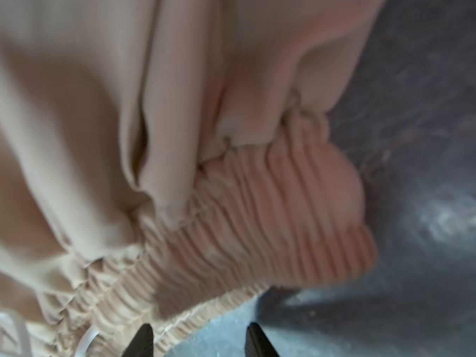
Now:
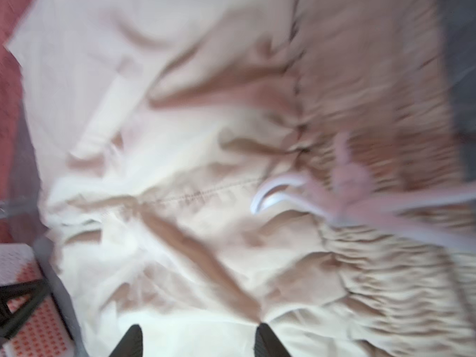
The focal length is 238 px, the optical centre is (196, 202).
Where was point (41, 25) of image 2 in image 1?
out of view
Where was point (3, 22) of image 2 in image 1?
out of view
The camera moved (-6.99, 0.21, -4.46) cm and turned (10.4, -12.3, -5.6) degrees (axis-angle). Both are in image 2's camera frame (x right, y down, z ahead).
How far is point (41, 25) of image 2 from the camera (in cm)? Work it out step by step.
In image 1: out of view, so can't triangulate
Depth by eye ~ 32.4 cm
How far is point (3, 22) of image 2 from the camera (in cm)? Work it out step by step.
In image 1: out of view, so can't triangulate
Depth by eye ~ 35.7 cm
